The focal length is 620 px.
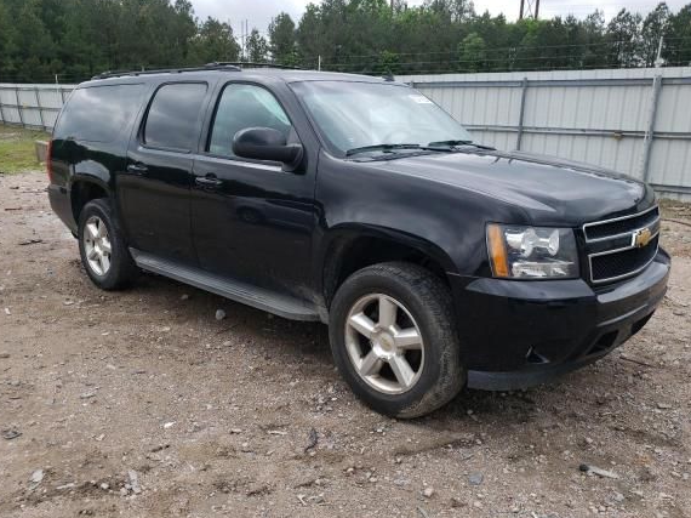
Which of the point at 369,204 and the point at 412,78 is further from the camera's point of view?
the point at 412,78

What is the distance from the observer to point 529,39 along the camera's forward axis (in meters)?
51.9

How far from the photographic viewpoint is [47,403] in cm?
357

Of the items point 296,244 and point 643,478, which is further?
point 296,244

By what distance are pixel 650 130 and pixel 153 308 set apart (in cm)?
1010

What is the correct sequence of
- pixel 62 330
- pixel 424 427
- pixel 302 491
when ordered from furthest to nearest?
pixel 62 330
pixel 424 427
pixel 302 491

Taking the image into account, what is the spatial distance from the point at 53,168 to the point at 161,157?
76.4 inches

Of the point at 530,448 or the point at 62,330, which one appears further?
the point at 62,330

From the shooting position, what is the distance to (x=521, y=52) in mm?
48138

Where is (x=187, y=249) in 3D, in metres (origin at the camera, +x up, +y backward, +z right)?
(0.07, -4.46, -1.13)

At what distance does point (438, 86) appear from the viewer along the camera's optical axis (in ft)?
49.7

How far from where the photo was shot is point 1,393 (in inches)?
145

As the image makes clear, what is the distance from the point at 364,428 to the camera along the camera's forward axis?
10.7 feet

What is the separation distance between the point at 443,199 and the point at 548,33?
175 feet

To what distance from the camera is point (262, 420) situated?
3.37 meters

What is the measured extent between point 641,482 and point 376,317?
149 cm

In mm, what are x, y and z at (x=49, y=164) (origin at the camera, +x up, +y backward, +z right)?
(894, -5890, -2800)

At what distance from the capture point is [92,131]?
5.32 meters

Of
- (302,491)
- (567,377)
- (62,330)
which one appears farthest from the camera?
(62,330)

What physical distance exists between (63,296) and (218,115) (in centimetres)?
241

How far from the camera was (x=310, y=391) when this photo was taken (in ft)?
12.1

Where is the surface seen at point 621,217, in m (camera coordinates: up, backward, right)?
(0.21, -3.11, 1.39)

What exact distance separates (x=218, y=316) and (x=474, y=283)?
2.61 meters
